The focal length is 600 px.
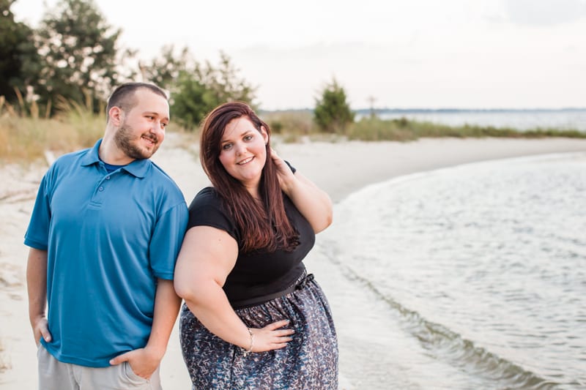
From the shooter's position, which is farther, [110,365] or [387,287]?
[387,287]

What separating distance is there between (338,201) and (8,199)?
6.28 m

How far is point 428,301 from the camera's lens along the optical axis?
6.18 meters

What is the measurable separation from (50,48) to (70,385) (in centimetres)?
2868

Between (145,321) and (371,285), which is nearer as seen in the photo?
(145,321)

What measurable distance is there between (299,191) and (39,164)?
25.2ft

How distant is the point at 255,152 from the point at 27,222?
15.0ft

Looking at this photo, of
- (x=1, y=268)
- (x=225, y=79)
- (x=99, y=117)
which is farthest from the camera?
(x=225, y=79)

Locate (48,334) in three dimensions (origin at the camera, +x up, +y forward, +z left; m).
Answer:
(-0.52, 2.24, 0.91)

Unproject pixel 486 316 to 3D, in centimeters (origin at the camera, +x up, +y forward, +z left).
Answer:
(-118, 580, -188)

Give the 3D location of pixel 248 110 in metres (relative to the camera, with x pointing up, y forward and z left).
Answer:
(0.35, 2.49, 0.18)

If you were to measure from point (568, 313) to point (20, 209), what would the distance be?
5960 mm

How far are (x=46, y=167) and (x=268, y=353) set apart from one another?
768 cm

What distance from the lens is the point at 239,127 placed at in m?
2.44

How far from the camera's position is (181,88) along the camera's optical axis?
1764cm

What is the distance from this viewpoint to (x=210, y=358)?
2389 millimetres

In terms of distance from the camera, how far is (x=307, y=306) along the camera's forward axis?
2504 millimetres

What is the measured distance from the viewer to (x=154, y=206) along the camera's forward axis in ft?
7.09

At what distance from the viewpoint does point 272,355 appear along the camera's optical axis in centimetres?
241

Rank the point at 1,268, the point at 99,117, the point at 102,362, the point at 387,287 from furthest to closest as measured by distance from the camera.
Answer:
the point at 99,117, the point at 387,287, the point at 1,268, the point at 102,362

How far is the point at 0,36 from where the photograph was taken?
26.5m

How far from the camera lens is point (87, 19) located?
94.8 ft

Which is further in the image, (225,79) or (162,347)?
(225,79)
